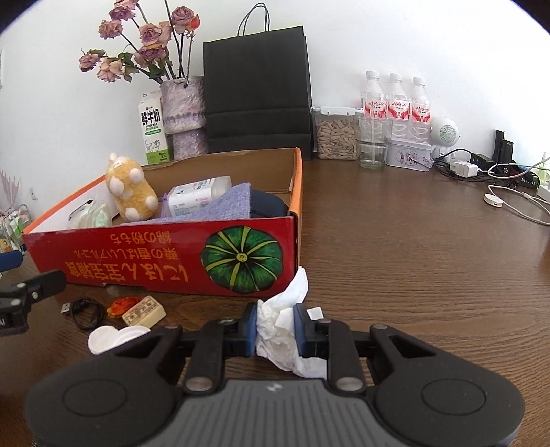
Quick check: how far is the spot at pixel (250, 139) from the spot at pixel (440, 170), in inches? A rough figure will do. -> 18 in
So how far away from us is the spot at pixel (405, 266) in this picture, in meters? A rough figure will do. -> 0.22 m
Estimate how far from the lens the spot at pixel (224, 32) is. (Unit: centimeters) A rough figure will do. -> 51 cm
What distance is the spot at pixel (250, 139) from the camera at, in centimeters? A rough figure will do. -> 57 cm
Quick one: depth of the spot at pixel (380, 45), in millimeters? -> 461 mm
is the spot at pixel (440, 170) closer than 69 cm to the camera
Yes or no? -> yes
